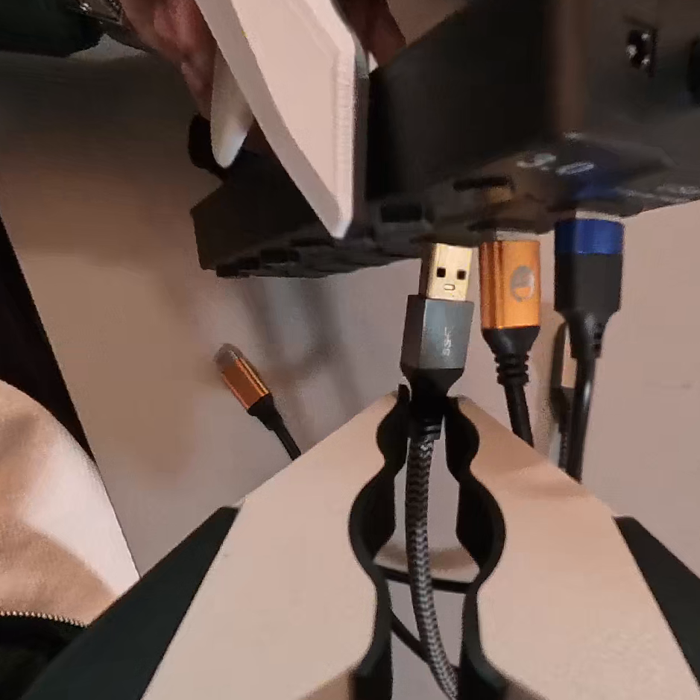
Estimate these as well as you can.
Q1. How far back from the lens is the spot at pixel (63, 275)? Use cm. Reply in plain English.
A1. The depth of the spot at pixel (63, 275) is 26.9 cm.

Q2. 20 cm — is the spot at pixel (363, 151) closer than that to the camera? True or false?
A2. true

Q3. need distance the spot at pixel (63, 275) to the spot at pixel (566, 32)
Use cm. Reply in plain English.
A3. In the real scene, the spot at pixel (63, 275) and the spot at pixel (566, 32) are separated by 24.0 cm, point to point.

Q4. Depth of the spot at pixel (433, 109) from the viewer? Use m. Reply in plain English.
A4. Seen from the camera, the spot at pixel (433, 109) lies at a depth of 0.091 m.

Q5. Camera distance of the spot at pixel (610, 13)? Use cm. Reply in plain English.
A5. The spot at pixel (610, 13) appears at a camera distance of 7.2 cm.

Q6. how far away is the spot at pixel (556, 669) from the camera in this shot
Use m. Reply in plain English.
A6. From the viewpoint of this photo, the spot at pixel (556, 669) is 0.062 m away.

